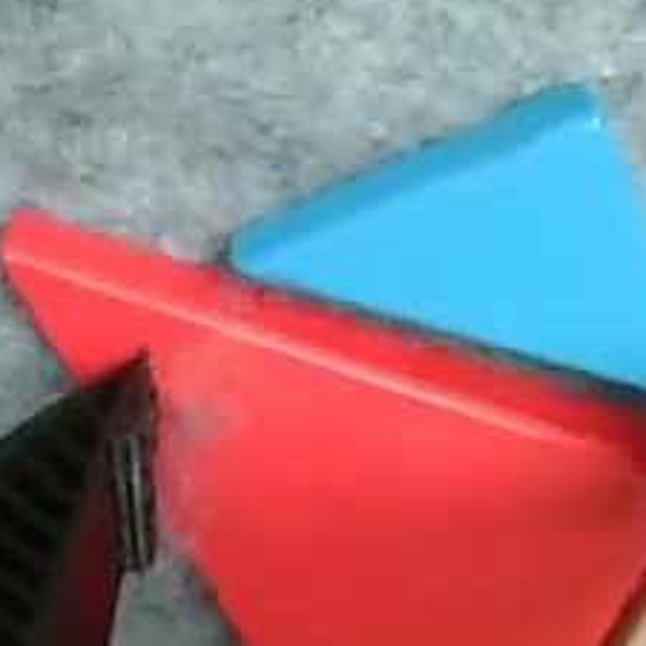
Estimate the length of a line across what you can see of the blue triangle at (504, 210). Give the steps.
Physical span ≈ 2.3 cm
Edges: (465, 339), (541, 90)
Span in the image = √((541 − 465)² + (339 − 90)²) = 260 px
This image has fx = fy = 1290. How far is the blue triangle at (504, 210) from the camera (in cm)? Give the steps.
Depth = focal length × physical span ÷ span in the image = 1290 × 2.3 ÷ 260 = 11.4 cm
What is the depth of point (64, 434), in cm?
11.4
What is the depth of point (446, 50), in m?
0.114
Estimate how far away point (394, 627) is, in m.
0.131
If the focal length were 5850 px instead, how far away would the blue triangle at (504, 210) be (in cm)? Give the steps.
Depth = focal length × physical span ÷ span in the image = 5850 × 2.3 ÷ 260 = 51.7 cm
